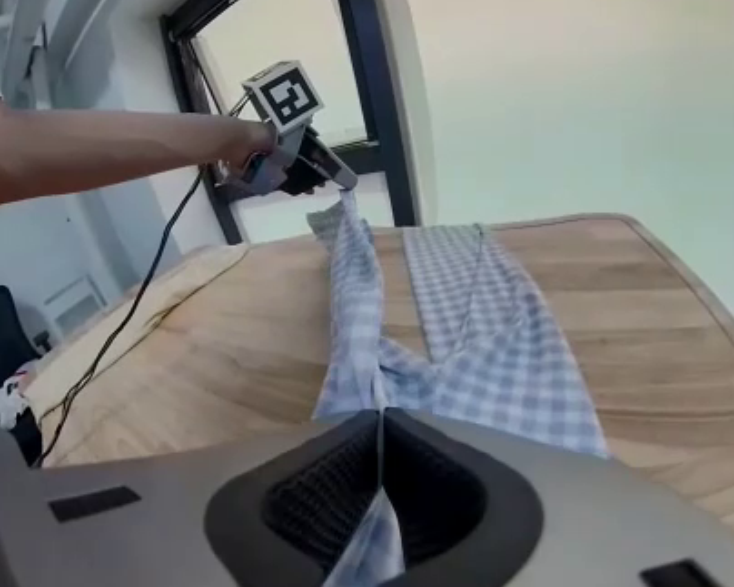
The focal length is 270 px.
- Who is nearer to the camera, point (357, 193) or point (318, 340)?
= point (318, 340)
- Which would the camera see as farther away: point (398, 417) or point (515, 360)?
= point (515, 360)
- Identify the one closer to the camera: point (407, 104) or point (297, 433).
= point (297, 433)
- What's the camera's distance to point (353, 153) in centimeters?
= 87.0
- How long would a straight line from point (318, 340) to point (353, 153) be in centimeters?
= 74.4
